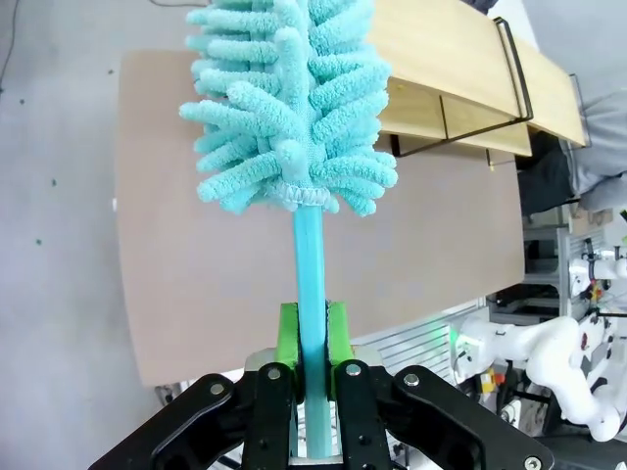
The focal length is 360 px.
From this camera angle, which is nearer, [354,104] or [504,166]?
[354,104]

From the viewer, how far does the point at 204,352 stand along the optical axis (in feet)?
1.919

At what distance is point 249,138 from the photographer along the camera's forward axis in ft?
0.343

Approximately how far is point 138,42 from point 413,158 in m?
1.348

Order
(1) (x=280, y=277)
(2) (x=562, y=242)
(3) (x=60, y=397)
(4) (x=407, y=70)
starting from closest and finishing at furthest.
(4) (x=407, y=70) < (1) (x=280, y=277) < (3) (x=60, y=397) < (2) (x=562, y=242)

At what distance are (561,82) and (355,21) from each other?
882mm

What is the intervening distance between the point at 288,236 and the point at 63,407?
1.301 m

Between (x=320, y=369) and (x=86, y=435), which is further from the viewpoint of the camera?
(x=86, y=435)

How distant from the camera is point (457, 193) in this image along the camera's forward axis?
0.925 m

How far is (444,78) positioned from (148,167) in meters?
0.477

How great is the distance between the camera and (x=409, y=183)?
2.739 feet

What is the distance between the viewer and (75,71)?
1.178 m

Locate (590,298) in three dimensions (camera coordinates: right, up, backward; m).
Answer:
(1.842, -0.390, -1.857)

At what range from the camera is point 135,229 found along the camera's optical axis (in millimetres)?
534

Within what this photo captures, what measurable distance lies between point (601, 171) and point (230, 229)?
65.60 inches

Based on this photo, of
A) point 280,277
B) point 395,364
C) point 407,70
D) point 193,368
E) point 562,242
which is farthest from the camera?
point 562,242

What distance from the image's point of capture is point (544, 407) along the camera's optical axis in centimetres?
282.5

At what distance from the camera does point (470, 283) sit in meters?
0.946

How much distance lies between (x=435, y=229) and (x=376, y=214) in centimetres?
19.7

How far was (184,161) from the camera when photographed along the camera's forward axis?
22.77 inches

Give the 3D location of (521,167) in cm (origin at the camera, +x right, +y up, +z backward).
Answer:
(105.9, 37.0, -159.0)

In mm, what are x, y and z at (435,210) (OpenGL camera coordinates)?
(309, 77, -877)

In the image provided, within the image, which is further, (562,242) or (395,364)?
(562,242)
